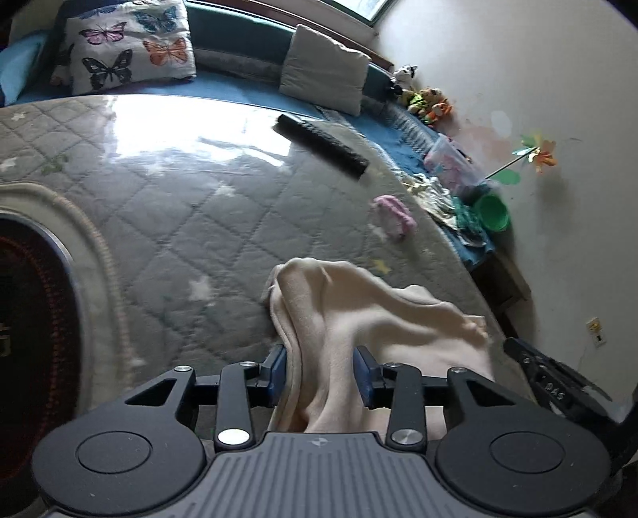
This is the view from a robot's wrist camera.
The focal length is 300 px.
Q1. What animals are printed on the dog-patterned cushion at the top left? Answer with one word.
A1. Butterflies

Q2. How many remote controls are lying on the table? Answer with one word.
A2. One

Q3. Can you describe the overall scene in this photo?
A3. A black gripper reaches toward a crumpled cream cloth on a table with a grey, quilted-looking, star-dotted surface. A dark remote control and a small pink fuzzy item also lie on the table. Behind it is a blue sofa with cushions, with toys and other items piled near a pale wall.

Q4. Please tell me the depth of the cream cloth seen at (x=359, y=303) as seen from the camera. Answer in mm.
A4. 206 mm.

